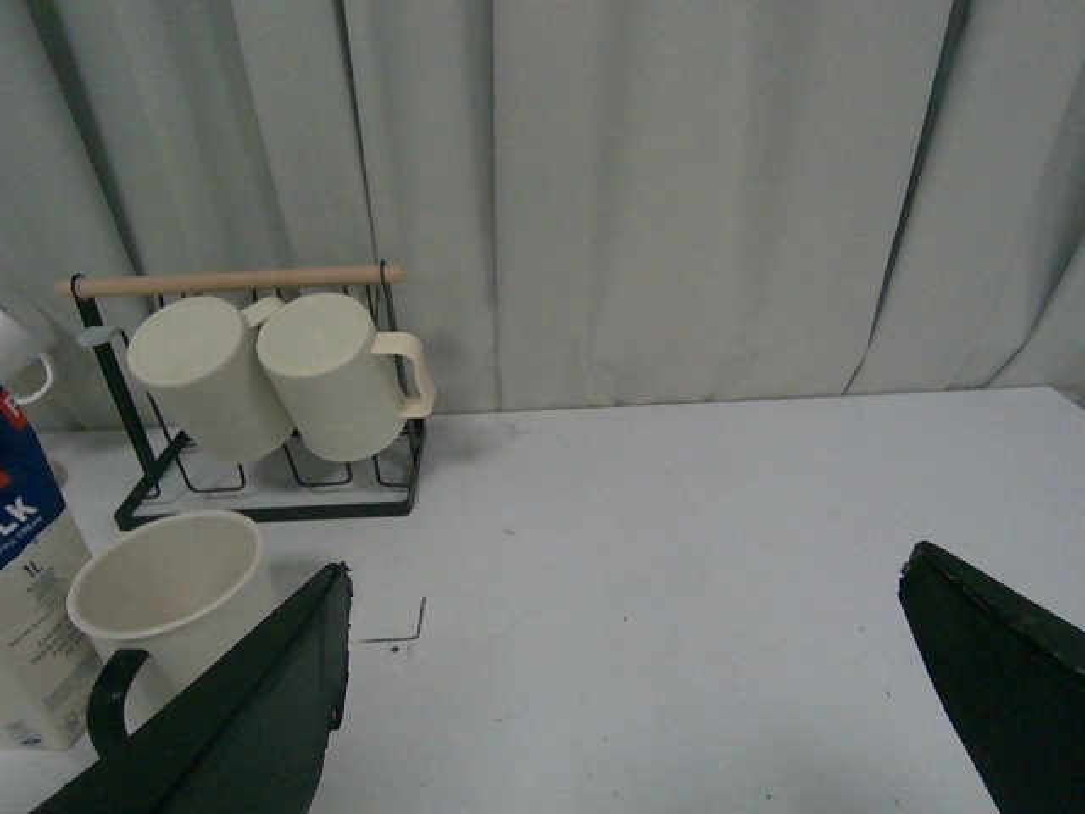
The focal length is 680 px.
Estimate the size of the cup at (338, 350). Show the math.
Actual span ≈ 11.6 cm
Edges: (309, 296), (389, 443)
Apparent span = √((389 − 309)² + (443 − 296)²) = 167 px
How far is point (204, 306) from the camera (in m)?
0.441
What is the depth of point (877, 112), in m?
0.480
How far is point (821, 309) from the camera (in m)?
0.581
